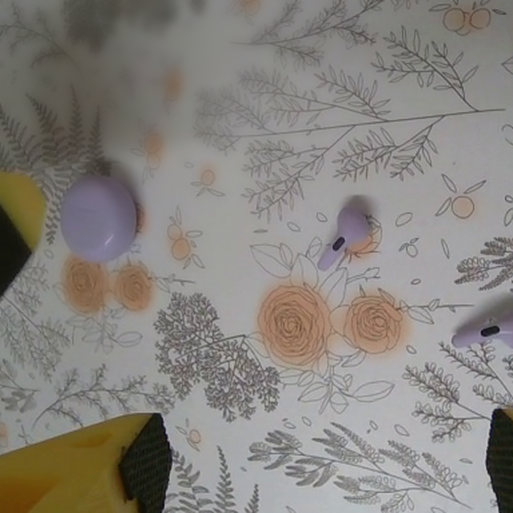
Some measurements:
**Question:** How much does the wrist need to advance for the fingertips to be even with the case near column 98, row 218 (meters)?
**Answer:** 0.191 m.

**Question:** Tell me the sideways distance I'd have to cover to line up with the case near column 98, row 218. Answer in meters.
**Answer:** Left: 0.122 m.

